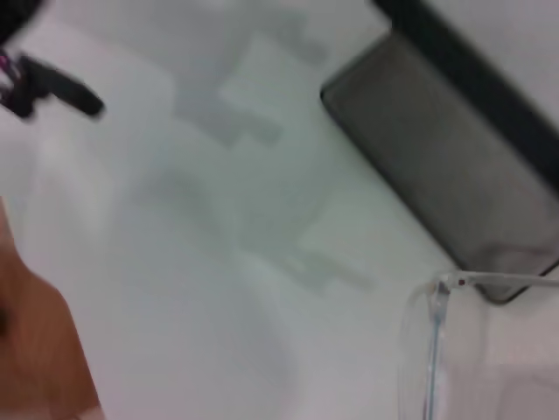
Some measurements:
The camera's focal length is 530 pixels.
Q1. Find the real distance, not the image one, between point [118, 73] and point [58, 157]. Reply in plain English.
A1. The segment joining point [118, 73] and point [58, 157] has a length of 0.074 meters.

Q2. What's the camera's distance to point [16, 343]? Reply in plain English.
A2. From the lens, point [16, 343] is about 0.354 meters away.

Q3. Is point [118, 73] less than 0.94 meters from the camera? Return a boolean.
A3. true

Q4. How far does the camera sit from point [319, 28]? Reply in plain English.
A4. The camera sees point [319, 28] at a depth of 0.345 meters.

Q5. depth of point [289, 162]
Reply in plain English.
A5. Seen from the camera, point [289, 162] lies at a depth of 0.329 meters.

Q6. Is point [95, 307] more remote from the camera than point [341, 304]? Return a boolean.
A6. true

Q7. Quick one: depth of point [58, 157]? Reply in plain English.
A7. The camera is separated from point [58, 157] by 0.385 meters.

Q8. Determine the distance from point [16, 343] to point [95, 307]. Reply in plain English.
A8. Measured in 3D, the distance from point [16, 343] to point [95, 307] is 0.061 meters.

